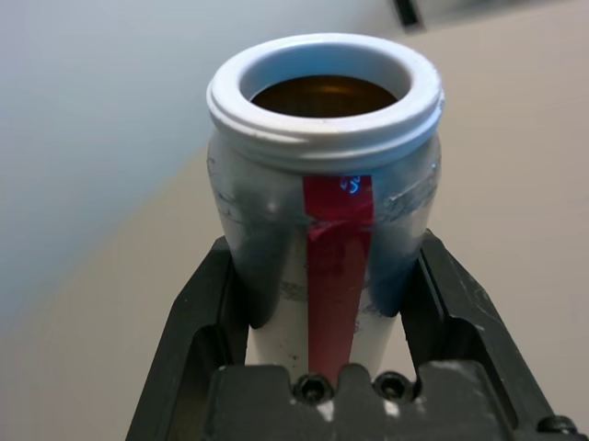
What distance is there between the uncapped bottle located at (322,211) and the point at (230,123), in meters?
0.022 meters

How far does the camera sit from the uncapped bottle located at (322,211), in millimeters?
64 millimeters

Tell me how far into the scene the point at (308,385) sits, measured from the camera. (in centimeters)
6.2 centimeters

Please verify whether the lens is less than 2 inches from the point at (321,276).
No

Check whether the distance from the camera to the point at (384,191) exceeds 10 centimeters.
No

